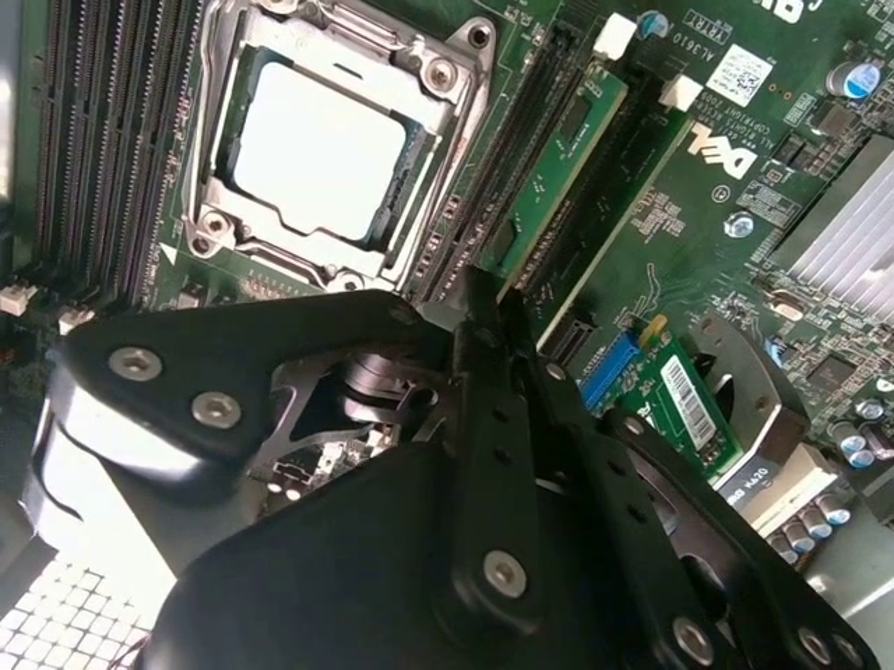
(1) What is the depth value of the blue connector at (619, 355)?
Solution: 7.2 inches
